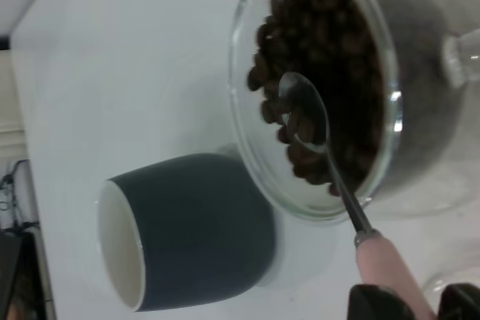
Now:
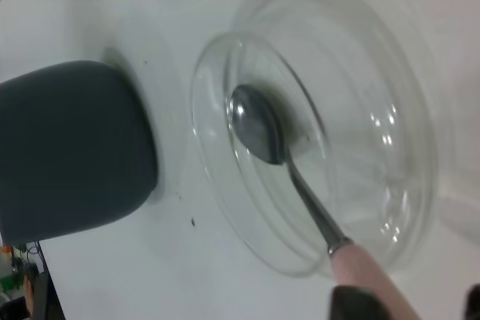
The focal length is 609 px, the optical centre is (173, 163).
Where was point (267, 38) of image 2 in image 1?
[467, 256]
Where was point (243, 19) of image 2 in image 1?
[444, 228]
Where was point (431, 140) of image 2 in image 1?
out of view
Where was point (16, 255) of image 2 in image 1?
out of view
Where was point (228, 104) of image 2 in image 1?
hidden
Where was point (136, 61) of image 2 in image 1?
hidden
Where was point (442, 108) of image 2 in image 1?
out of view
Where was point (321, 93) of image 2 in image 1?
out of view
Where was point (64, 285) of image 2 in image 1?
[66, 273]
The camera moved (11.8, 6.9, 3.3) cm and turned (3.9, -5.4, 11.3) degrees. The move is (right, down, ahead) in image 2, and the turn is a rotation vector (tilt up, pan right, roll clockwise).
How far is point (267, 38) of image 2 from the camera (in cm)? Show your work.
Same point in image 1: (467, 256)
Lens distortion: small
Corrected for the turn = (467, 256) rotated by (-3.9, 5.4, -11.3) degrees = (562, 235)
Disparity in x = 562 - 267 = 295 px
Pixels from centre = 562 - 173 = 389 px
Depth = (focal length × move right - pixels from centre × move ahead) / disparity = (609 × 11.8 - 389 × 3.3) / 295 = (7186.2 - 1283.7) / 295 = 5902.5 / 295 = 20.0 cm
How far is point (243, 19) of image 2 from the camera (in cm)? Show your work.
Same point in image 1: (444, 228)
Lens distortion: small
Corrected for the turn = (444, 228) rotated by (-3.9, 5.4, -11.3) degrees = (530, 211)
Disparity in x = 530 - 243 = 287 px
Pixels from centre = 530 - 173 = 357 px
Depth = (focal length × move right - pixels from centre × move ahead) / disparity = (609 × 11.8 - 357 × 3.3) / 287 = (7186.2 - 1178.1) / 287 = 6008.1 / 287 = 20.9 cm
